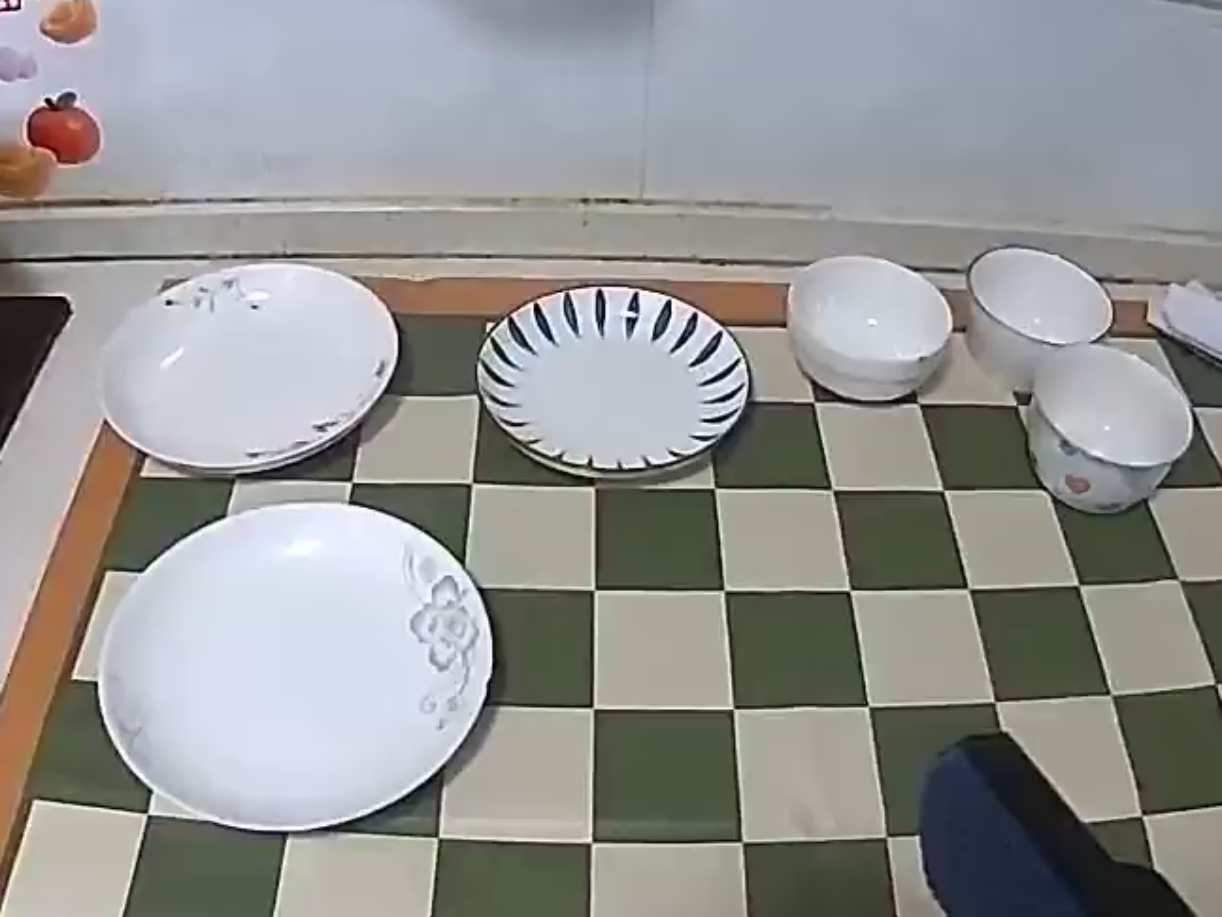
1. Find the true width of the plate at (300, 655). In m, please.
0.208 m
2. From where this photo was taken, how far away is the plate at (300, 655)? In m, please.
0.616 m
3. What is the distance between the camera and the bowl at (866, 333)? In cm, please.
73.8 cm
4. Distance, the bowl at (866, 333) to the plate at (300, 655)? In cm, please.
42.3 cm
